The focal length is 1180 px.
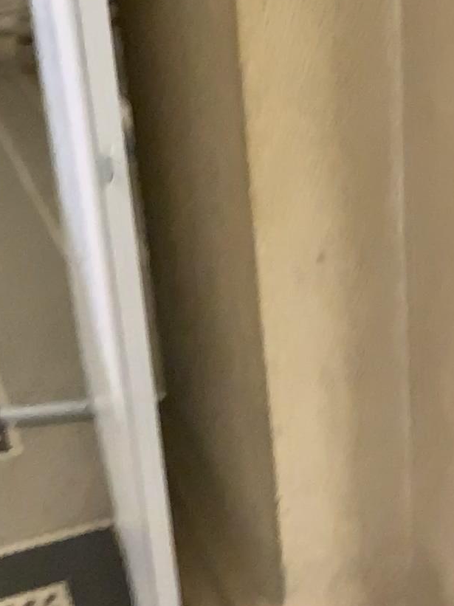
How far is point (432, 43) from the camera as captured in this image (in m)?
1.20

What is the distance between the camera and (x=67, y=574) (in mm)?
2136

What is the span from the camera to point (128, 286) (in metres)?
1.18

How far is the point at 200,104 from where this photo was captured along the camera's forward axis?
4.57 feet

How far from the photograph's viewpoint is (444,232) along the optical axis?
4.20 ft

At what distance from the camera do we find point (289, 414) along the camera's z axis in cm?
149

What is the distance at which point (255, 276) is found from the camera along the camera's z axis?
4.59ft

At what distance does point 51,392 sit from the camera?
8.85 ft

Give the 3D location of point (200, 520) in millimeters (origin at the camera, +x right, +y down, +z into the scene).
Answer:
(-42, 332, 1846)

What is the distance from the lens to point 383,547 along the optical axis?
1.61m
